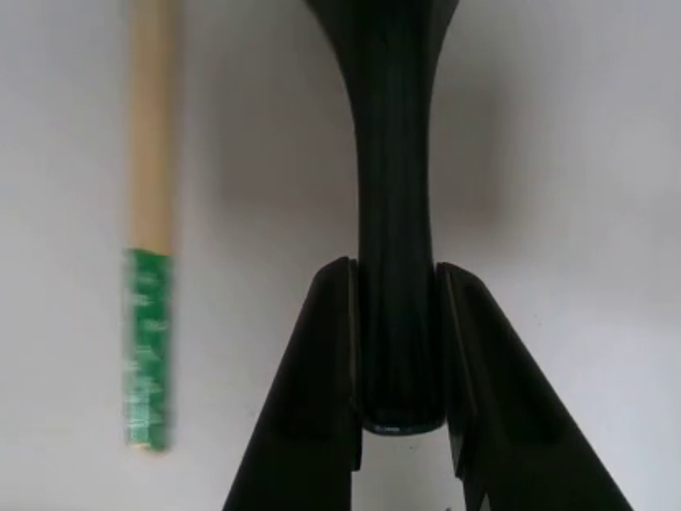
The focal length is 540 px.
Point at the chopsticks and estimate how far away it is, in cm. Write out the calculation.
Pixel: (151, 246)
Edges: (127, 225), (173, 226)
Size in the image = √((173 − 127)² + (226 − 225)²) = 46 px
Real size ≈ 1.7 cm
Depth = focal length × real size / size in the image = 540 × 1.7 / 46 = 20.0 cm
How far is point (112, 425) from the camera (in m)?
0.219
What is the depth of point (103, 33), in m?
0.180
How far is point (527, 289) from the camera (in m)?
0.193
